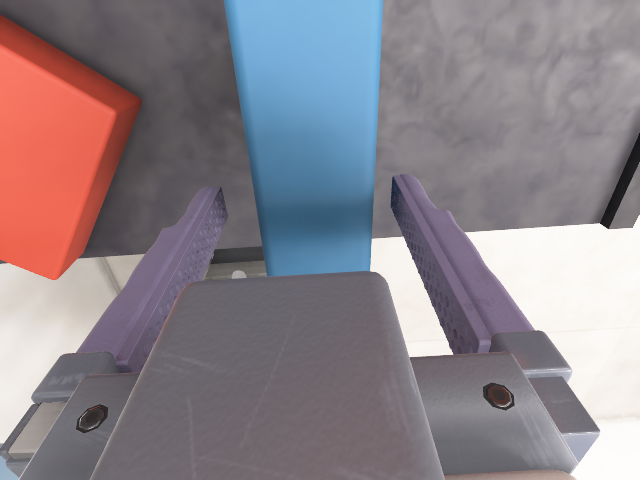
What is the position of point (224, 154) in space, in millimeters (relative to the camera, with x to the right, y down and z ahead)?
(-104, -93, 371)

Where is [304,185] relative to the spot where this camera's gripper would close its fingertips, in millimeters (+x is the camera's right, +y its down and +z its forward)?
(0, 0, -32)

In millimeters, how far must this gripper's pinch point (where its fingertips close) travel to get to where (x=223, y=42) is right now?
233

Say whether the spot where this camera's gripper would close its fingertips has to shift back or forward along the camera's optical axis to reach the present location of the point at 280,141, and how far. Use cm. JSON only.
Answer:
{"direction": "back", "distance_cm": 4.1}

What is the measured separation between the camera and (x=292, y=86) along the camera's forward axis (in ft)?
0.38

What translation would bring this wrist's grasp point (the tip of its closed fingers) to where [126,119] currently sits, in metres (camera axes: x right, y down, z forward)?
(-0.174, -0.091, 0.151)

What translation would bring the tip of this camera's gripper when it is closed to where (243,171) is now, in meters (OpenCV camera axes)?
(-0.079, -0.055, 0.215)

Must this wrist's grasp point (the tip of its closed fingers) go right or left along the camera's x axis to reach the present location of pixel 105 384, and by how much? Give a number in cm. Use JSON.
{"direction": "left", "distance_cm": 3.3}

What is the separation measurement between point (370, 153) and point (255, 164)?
0.144ft

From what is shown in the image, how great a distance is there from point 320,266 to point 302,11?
98 mm

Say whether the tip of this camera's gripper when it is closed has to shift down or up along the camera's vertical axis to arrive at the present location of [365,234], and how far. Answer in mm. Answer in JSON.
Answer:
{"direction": "down", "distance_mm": 19}

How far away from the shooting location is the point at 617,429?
2.12m

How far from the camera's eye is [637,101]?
0.36m

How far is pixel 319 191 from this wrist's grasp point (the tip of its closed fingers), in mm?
31

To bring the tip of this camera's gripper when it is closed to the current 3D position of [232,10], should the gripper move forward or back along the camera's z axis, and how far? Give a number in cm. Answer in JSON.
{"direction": "back", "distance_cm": 6.3}

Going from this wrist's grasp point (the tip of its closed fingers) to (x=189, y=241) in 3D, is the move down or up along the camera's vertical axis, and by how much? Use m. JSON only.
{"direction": "down", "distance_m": 0.022}

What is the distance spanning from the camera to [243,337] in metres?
0.04

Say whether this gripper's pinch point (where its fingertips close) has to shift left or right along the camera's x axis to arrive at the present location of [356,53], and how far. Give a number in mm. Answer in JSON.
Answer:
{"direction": "right", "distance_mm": 18}

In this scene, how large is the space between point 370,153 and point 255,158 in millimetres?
44

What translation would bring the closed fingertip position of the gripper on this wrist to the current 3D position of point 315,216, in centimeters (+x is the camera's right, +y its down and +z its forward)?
(0.4, 1.2, -2.4)
